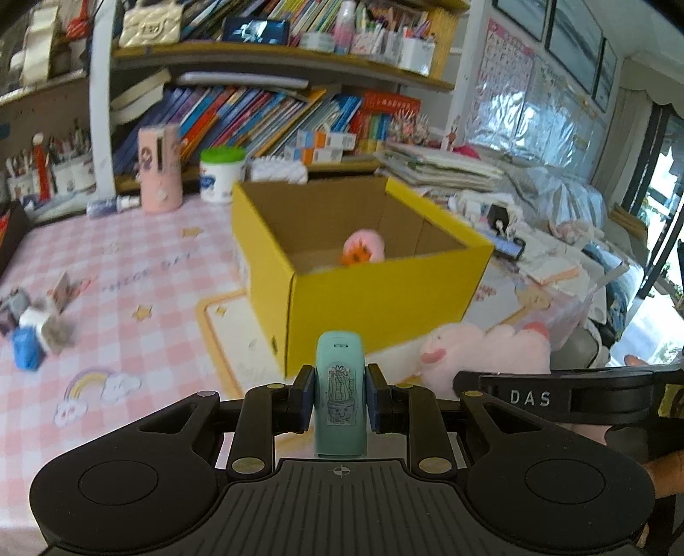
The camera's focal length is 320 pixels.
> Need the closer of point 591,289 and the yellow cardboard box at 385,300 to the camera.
the yellow cardboard box at 385,300
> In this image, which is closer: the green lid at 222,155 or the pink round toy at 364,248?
the pink round toy
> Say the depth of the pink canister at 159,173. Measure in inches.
18.8 in
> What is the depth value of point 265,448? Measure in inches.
2.6 in
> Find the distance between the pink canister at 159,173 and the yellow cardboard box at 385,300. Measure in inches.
18.6 in
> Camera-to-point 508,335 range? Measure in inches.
7.8 in
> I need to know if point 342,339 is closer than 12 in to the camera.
yes
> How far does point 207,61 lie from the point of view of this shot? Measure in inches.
21.2 in
